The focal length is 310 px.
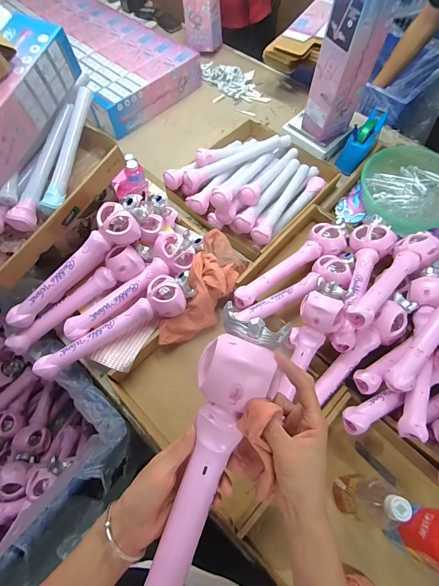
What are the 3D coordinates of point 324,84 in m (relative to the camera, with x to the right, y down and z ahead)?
(0.278, -0.550, 0.813)

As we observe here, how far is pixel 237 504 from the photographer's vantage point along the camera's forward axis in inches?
22.87

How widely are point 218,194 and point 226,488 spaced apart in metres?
0.618

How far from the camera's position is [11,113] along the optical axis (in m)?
0.576

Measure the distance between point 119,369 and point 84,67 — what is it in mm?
1057

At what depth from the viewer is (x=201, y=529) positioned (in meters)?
0.310

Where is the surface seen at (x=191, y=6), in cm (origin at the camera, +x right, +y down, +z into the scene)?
(-10.1, -104.9, 112.7)

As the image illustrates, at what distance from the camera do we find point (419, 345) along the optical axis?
0.591 meters

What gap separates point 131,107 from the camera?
100.9 centimetres

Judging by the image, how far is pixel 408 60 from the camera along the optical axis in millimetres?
1017

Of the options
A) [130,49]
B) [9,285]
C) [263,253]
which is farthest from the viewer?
[130,49]

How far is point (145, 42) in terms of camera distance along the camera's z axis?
3.669 feet

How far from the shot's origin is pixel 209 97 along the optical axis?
44.62 inches

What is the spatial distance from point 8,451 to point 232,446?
90.9 cm

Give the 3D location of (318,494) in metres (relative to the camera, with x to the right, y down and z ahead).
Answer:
(0.092, 0.187, 0.286)

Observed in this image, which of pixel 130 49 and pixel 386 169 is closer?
pixel 386 169

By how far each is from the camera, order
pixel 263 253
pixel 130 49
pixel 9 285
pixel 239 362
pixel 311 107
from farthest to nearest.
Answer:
1. pixel 130 49
2. pixel 311 107
3. pixel 263 253
4. pixel 9 285
5. pixel 239 362

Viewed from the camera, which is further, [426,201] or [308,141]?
[308,141]

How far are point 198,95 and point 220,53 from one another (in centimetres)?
26.2

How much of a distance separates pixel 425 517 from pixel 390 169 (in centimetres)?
86.1

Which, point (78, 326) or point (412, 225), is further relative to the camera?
point (412, 225)

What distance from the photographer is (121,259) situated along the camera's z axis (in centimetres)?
68.6

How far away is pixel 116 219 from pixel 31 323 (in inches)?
11.22
